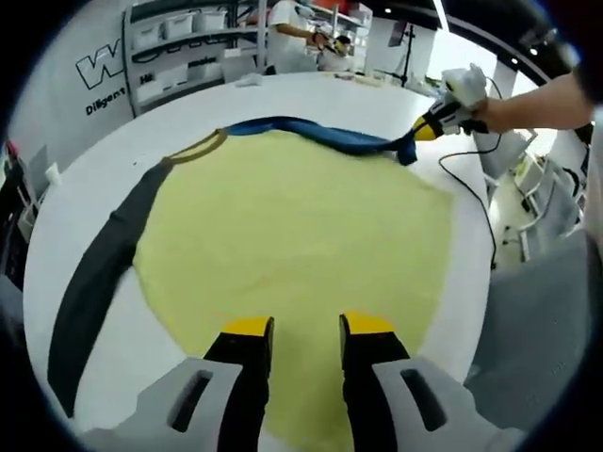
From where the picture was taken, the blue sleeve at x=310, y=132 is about thirty-three centimetres away.
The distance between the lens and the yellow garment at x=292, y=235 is twenty centimetres.
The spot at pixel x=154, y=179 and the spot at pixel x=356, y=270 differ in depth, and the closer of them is the spot at pixel x=356, y=270.
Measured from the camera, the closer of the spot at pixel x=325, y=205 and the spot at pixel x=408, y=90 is the spot at pixel x=325, y=205.
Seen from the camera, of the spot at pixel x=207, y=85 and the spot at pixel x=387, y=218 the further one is the spot at pixel x=207, y=85.
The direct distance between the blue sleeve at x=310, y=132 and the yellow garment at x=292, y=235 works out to twenty-two centimetres.
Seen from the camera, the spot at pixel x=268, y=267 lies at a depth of seventeen centimetres.
